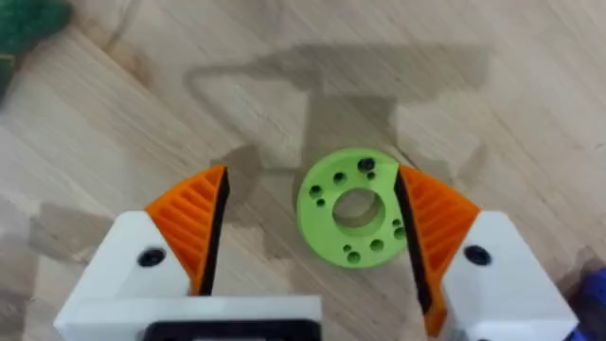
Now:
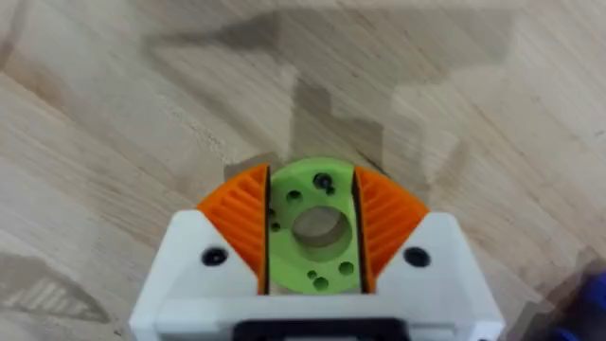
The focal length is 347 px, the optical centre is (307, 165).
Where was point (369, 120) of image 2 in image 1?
[406, 119]
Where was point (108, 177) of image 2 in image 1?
[180, 151]
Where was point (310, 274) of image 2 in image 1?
[345, 248]
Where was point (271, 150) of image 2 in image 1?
[321, 138]
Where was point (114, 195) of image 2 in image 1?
[182, 167]
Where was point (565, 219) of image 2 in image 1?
[568, 219]
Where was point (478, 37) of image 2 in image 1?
[501, 57]
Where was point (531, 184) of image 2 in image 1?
[540, 185]
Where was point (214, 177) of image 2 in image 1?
[272, 157]
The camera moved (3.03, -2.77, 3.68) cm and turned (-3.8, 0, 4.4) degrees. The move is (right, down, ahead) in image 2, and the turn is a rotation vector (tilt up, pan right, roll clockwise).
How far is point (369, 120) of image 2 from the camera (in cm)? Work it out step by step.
Match in image 1: (406, 119)
Lens distortion: small
Corrected for the turn = (406, 119) rotated by (3.8, 0, -4.4) degrees = (402, 88)
Disparity in x = 402 - 369 = 33 px
Pixels from centre = 402 - 307 = 95 px
Depth = (focal length * move right - pixels from centre * move ahead) / disparity = (347 * 3.03 - 95 * 3.68) / 33 = (1051.41 - 349.6) / 33 = 701.81 / 33 = 21.3 cm
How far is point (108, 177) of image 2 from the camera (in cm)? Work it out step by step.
Match in image 1: (180, 151)
Lens distortion: small
Corrected for the turn = (180, 151) rotated by (3.8, 0, -4.4) degrees = (178, 138)
Disparity in x = 178 - 108 = 70 px
Pixels from centre = 178 - 307 = -129 px
Depth = (focal length * move right - pixels from centre * move ahead) / disparity = (347 * 3.03 - (-129) * 3.68) / 70 = (1051.41 - (-474.72)) / 70 = 1526.13 / 70 = 21.8 cm
